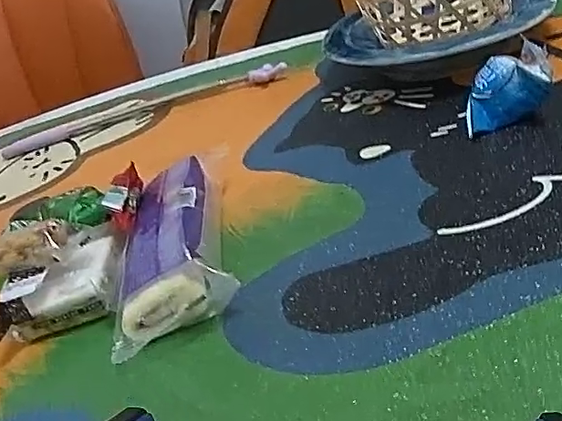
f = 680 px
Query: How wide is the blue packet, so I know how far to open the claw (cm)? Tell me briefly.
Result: 3.6 centimeters or so.
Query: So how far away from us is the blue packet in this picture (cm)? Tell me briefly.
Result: I'd estimate 33.9 centimeters.
